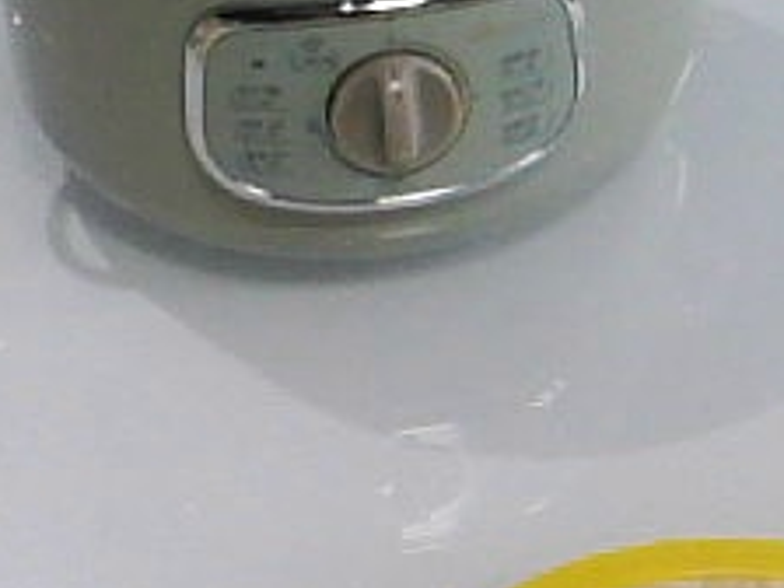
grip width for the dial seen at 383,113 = 4.1 centimetres
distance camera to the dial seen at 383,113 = 50.6 centimetres
